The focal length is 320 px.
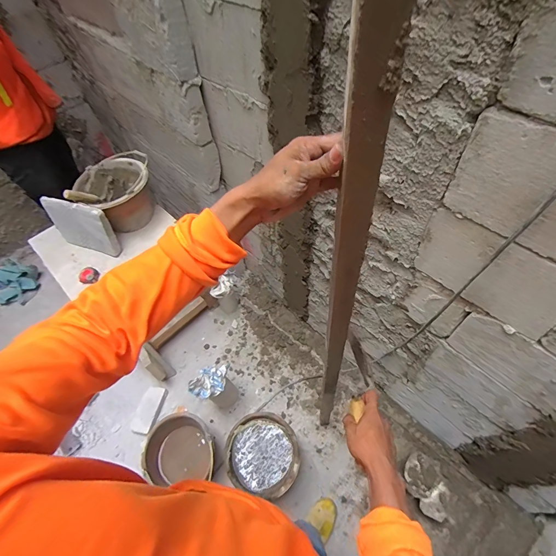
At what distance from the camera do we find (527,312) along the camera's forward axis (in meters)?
0.643

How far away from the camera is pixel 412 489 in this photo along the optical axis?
1.153 metres

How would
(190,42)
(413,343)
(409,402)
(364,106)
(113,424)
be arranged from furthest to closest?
(113,424)
(409,402)
(413,343)
(190,42)
(364,106)

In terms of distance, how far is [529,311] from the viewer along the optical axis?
2.090 ft

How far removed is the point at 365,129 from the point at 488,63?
31.1 centimetres

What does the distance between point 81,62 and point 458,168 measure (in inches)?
63.07

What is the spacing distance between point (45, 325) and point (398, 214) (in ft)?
2.275

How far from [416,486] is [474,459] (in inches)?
8.81

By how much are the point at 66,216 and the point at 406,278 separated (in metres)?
1.189

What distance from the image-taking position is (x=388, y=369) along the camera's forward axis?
48.80 inches

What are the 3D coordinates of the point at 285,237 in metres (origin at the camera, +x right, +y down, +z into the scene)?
(0.029, -0.149, 1.180)

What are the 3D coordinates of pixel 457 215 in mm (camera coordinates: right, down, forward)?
(349, -121, 628)

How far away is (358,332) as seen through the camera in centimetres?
123.0

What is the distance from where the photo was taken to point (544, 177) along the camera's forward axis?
480mm

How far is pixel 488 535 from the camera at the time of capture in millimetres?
1143

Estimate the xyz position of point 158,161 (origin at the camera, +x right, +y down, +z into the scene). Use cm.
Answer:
(-53.8, -52.5, 145.6)

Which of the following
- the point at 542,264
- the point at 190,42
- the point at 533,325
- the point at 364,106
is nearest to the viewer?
the point at 364,106

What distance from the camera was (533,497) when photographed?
1.067 metres

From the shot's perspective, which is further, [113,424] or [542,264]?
[113,424]

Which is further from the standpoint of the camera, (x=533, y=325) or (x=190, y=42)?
(x=190, y=42)

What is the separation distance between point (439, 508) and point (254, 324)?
3.423 ft

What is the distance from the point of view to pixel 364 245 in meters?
0.428
